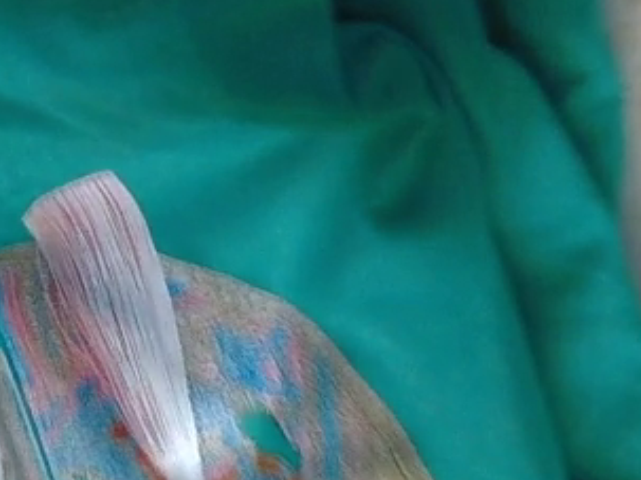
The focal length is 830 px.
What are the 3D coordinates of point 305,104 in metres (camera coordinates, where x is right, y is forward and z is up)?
(-0.003, 0.124, 0.020)

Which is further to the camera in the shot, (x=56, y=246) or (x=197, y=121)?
(x=56, y=246)

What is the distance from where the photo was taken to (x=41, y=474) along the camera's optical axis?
0.16m

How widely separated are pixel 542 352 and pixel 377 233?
0.109ft

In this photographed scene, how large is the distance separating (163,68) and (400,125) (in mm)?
36

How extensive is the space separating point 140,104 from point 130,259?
0.096 feet

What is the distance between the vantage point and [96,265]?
0.14 metres

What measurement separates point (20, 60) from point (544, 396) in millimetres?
99

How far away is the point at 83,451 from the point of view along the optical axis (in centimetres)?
15.6

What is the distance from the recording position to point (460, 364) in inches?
5.16

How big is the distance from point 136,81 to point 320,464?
0.07 meters

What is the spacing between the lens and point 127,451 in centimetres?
15.2

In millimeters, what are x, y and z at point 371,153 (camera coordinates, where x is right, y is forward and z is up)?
(7, 126, 13)

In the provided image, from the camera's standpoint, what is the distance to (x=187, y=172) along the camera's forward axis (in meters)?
0.13

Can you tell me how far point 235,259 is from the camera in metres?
0.14

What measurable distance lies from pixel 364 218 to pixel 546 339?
0.04 m

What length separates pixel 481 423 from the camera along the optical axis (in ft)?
0.43

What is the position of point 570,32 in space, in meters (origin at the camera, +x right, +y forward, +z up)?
(0.035, 0.127, 0.029)

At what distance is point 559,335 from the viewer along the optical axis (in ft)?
0.45
